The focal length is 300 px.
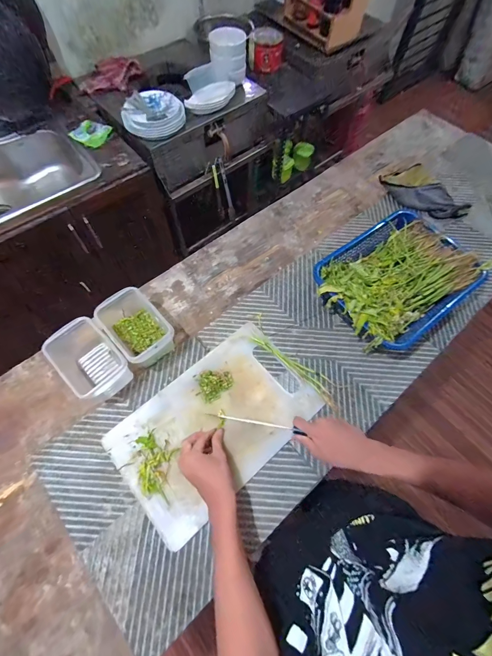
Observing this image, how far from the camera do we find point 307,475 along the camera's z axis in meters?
0.573

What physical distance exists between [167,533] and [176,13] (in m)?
1.866

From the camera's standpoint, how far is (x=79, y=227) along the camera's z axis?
107.4 centimetres

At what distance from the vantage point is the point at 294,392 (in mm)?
635

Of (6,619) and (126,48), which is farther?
(126,48)

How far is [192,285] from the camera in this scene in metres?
0.754

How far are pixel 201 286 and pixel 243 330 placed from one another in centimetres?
16.6

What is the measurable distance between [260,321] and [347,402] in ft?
0.862

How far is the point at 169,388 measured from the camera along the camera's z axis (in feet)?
2.099

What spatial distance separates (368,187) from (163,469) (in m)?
0.938

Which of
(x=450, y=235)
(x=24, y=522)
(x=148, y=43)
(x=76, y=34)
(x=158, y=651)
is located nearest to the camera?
(x=158, y=651)

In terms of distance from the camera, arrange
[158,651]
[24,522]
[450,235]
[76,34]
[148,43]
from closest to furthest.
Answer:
1. [158,651]
2. [24,522]
3. [450,235]
4. [76,34]
5. [148,43]

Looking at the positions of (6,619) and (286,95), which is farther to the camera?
(286,95)

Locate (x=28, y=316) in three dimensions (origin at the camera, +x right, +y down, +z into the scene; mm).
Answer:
(-812, -44, 1115)

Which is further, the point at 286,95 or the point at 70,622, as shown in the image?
the point at 286,95

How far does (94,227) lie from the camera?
110.0cm

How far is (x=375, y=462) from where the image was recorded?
474 millimetres

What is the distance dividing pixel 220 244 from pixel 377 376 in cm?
51.3

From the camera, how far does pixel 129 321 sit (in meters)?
0.681

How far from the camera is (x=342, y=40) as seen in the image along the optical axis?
4.094 ft

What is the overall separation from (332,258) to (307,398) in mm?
323

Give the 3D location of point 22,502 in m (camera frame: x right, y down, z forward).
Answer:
(-0.416, 0.324, 0.554)

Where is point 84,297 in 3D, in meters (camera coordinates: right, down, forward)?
(-0.644, -0.122, 1.187)
